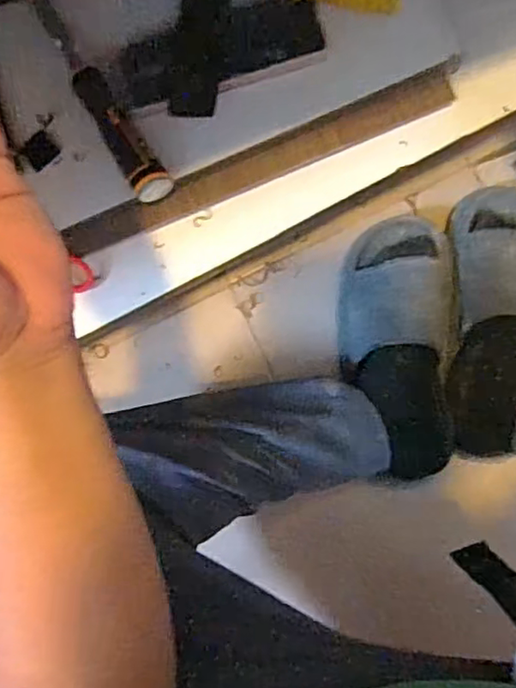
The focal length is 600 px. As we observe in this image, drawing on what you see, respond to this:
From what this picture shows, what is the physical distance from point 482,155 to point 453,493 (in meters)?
0.375

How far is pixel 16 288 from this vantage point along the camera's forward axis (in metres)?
0.228

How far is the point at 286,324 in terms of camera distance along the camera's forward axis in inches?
28.24

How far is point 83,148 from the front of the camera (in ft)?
1.786

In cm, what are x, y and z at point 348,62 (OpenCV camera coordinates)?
(7.7, -24.0, 52.6)

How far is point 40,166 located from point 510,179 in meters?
0.510

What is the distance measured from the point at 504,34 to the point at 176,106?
300 millimetres

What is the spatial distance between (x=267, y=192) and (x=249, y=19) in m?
0.146

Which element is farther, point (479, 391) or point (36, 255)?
point (479, 391)

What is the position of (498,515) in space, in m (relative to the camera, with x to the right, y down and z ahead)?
(0.252, 0.180, 0.650)

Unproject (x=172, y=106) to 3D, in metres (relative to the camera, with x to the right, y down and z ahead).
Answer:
(-0.073, -0.204, 0.518)

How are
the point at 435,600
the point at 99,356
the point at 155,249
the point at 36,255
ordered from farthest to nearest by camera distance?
1. the point at 99,356
2. the point at 435,600
3. the point at 155,249
4. the point at 36,255

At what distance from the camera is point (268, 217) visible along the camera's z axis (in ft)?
1.934

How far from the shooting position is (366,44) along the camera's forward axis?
0.521 m

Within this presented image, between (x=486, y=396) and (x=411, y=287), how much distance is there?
0.444ft

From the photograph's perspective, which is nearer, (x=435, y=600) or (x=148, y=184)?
(x=148, y=184)

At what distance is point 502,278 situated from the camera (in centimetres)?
63.2

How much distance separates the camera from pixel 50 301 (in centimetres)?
24.3

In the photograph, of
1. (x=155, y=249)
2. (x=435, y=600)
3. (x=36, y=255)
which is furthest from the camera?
(x=435, y=600)

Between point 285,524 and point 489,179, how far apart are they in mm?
455

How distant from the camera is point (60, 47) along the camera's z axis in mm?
541

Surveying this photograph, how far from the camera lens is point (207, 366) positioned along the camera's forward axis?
72.3 cm
